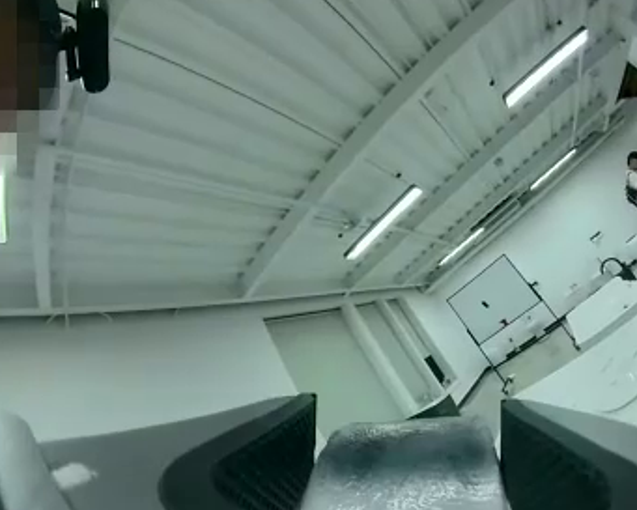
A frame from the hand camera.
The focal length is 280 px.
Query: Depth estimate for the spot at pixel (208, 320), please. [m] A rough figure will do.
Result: 3.10 m
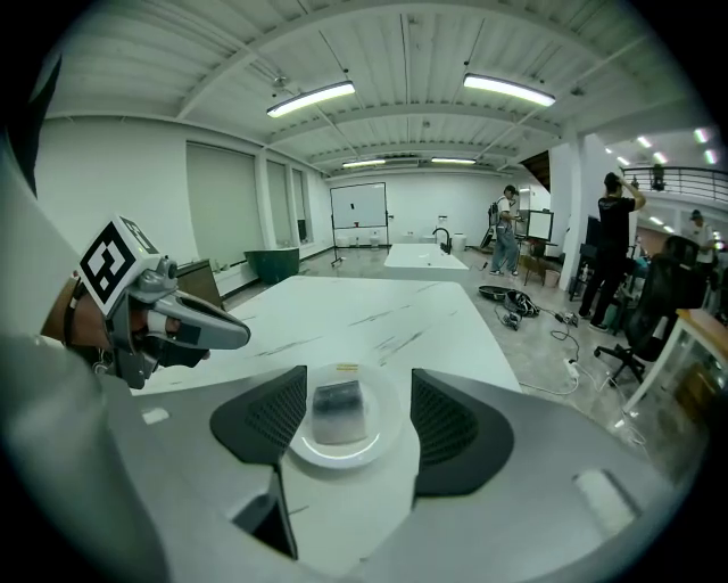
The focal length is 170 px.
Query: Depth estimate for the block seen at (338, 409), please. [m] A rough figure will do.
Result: 0.18 m
